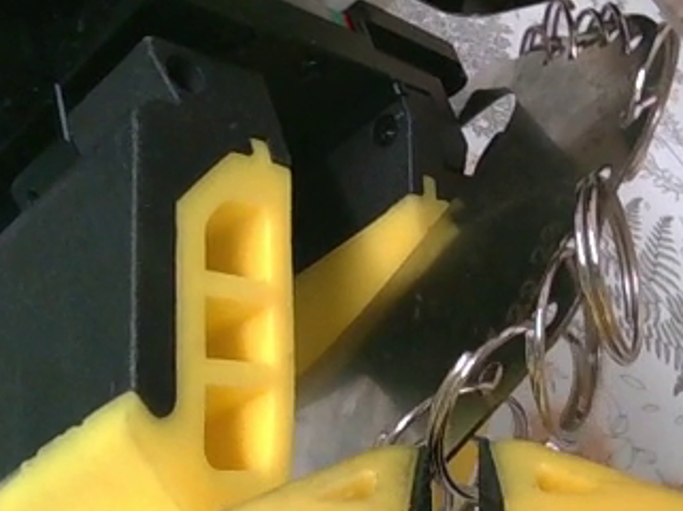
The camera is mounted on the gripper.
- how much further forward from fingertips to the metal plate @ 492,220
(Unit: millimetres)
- 42 mm
